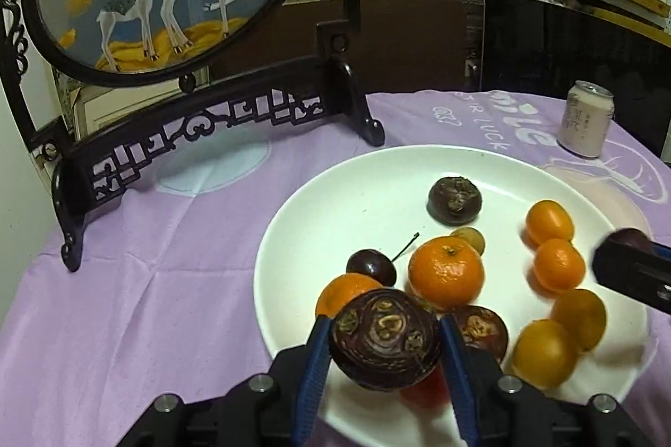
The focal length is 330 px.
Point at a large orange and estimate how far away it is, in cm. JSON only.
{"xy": [444, 272], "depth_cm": 17.7}
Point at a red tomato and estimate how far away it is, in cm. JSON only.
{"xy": [429, 394], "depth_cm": 13.7}
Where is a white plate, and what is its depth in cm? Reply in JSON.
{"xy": [364, 202], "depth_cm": 26.1}
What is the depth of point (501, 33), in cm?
80.6
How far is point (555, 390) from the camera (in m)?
0.149
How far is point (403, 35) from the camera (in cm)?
87.4
